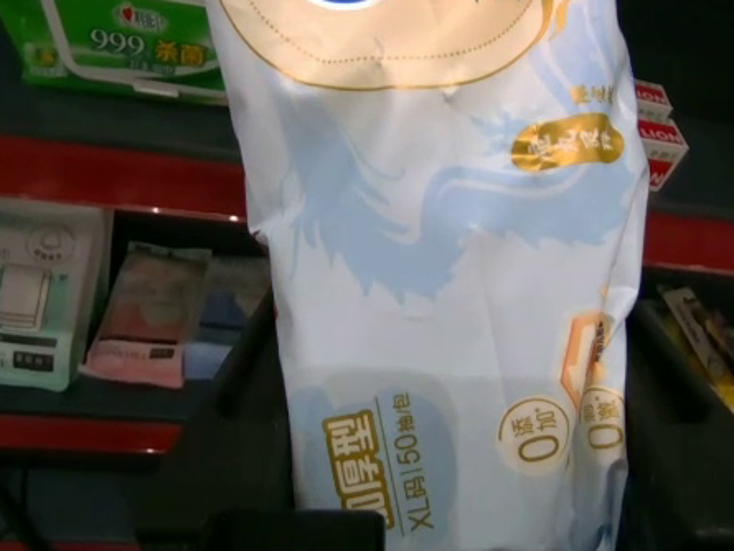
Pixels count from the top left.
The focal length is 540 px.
Q: The spot at [208, 183] is how far from the camera?
A: 35.4 cm
Q: The spot at [88, 330] is how far from the camera?
A: 71.3 cm
Q: The spot at [111, 423] is how far from the camera?
A: 66.6 cm
Q: The spot at [93, 533] is how far from the camera?
A: 91.1 cm
Q: The spot at [239, 273] is how far from the camera?
A: 78.0 cm
Q: The spot at [30, 363] is how far from the camera?
A: 66.0 cm
